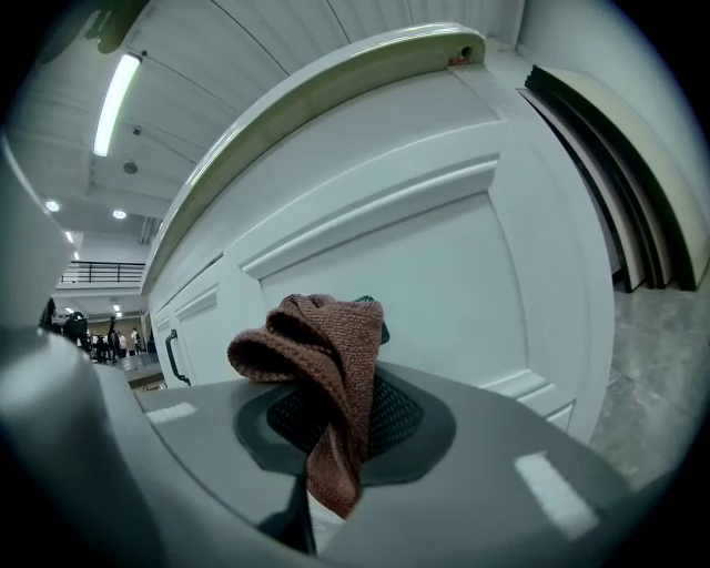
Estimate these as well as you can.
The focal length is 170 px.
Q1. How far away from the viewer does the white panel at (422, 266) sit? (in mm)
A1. 103 millimeters.

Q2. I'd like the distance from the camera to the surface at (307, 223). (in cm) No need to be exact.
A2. Its depth is about 12 centimeters.

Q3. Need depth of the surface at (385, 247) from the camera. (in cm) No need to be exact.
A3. Approximately 11 centimeters.

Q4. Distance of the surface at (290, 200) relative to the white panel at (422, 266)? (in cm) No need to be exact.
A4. Roughly 12 centimeters in a straight line.

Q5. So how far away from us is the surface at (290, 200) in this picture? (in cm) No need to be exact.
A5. 14 centimeters.

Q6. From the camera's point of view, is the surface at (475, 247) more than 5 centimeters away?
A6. yes

